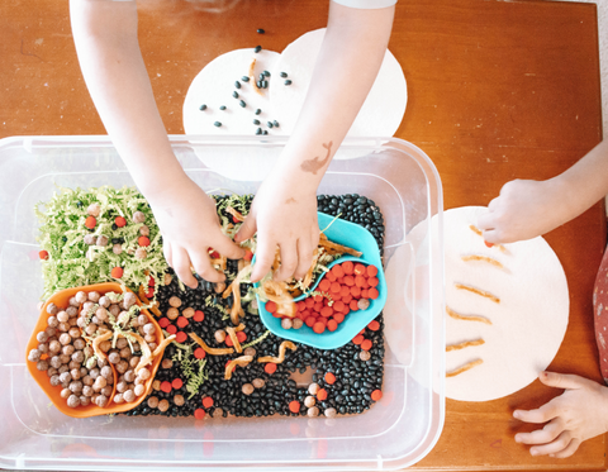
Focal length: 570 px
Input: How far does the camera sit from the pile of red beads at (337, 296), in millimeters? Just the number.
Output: 622
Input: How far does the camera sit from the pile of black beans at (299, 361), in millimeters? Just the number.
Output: 628
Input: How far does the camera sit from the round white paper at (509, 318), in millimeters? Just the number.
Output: 644
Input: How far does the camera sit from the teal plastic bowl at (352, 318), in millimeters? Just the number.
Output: 625
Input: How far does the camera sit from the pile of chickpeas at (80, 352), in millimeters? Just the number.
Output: 591
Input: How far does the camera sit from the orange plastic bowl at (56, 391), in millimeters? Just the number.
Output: 588
